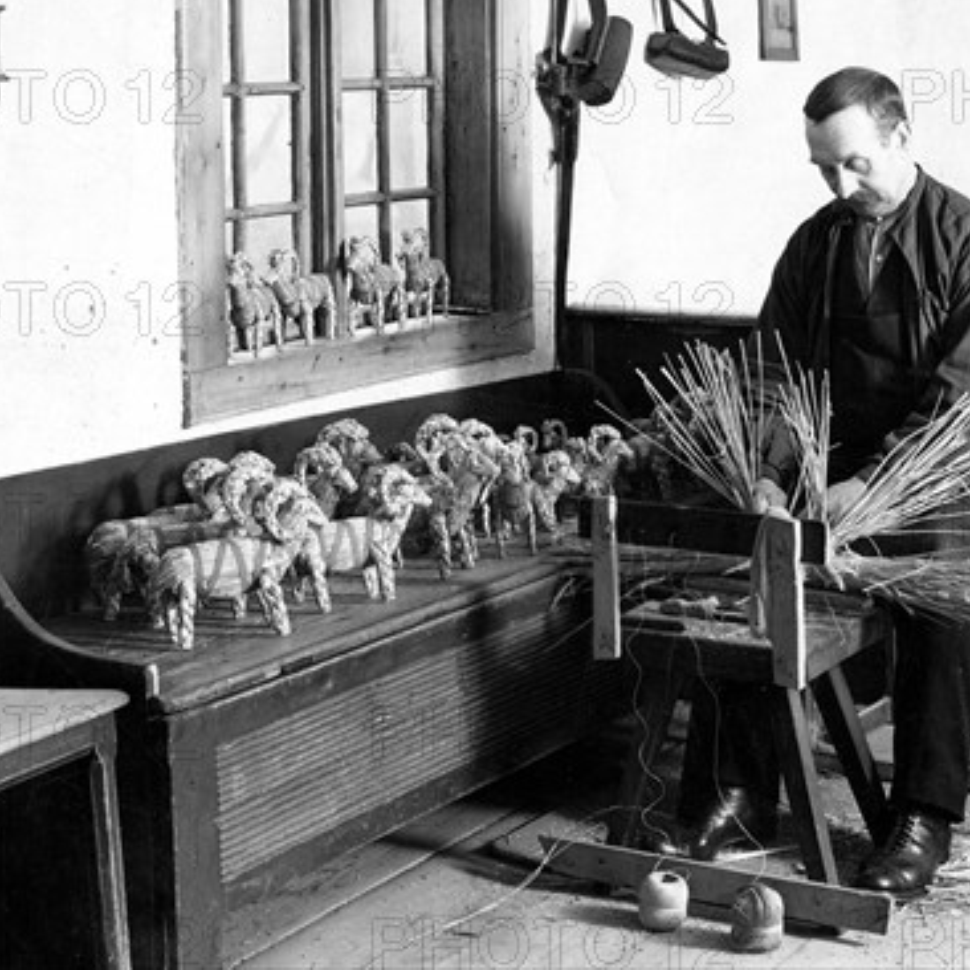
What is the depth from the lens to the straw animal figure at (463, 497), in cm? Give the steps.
Opposite edges: (459, 426), (459, 568)
Actual size parallel to the image plane: about 32.5 cm
Size in the image = 568 - 426 = 142 px
Focal length: about 2420 px
Depth = focal length * actual size / size in the image = 2420 * 32.5 / 142 = 553.9 cm
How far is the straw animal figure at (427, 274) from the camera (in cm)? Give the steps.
Opposite edges: (416, 227), (429, 319)
Actual size parallel to the image plane: about 25.4 cm
Size in the image = sqrt((429 - 416)^2 + (319 - 227)^2) = 93 px
Depth = focal length * actual size / size in the image = 2420 * 25.4 / 93 = 660.9 cm
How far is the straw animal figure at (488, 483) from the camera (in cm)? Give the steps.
Opposite edges: (478, 419), (492, 536)
Actual size parallel to the image plane: about 28.9 cm
Size in the image = sqrt((492 - 478)^2 + (536 - 419)^2) = 118 px
Depth = focal length * actual size / size in the image = 2420 * 28.9 / 118 = 592.7 cm
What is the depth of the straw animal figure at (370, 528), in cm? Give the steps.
Opposite edges: (412, 473), (368, 596)
Actual size parallel to the image plane: about 28.3 cm
Size in the image = sqrt((412 - 368)^2 + (596 - 473)^2) = 131 px
Depth = focal length * actual size / size in the image = 2420 * 28.3 / 131 = 522.8 cm
